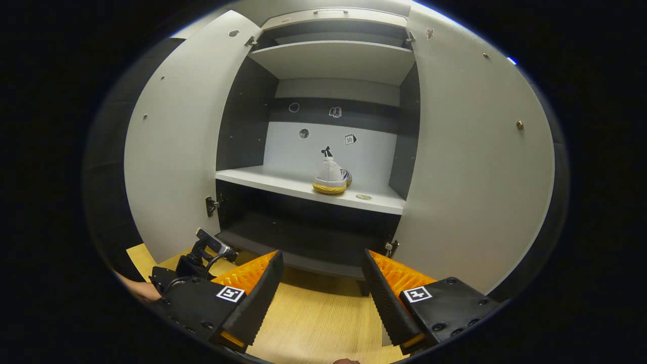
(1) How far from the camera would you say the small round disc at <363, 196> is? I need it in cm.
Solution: 32.9 centimetres
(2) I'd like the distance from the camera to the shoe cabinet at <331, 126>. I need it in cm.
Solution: 52.5 centimetres
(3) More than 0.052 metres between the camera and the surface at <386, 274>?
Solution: yes
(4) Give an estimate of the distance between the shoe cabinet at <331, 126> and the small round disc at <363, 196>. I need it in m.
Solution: 0.330 metres
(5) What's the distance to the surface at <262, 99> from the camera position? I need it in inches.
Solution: 18.2 inches
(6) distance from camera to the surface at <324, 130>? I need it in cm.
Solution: 53.3 centimetres
